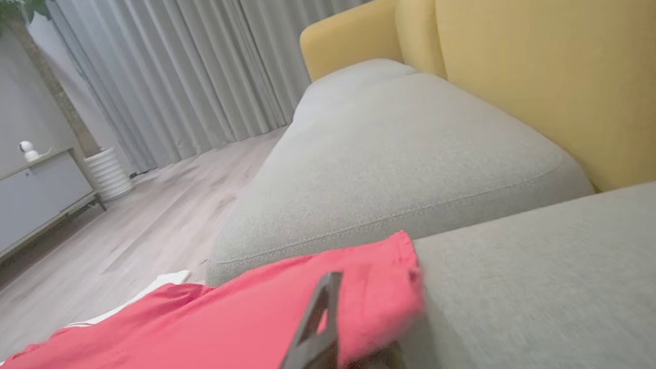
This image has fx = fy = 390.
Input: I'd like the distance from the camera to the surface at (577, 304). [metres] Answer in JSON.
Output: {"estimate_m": 0.204}
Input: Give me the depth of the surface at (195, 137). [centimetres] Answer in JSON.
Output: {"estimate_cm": 382.0}
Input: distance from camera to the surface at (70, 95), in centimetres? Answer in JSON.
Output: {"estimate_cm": 341.0}
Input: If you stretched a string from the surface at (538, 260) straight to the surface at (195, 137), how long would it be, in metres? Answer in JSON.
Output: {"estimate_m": 3.857}
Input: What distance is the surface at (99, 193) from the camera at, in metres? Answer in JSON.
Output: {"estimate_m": 2.959}
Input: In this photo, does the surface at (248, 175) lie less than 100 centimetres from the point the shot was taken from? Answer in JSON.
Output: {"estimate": false}
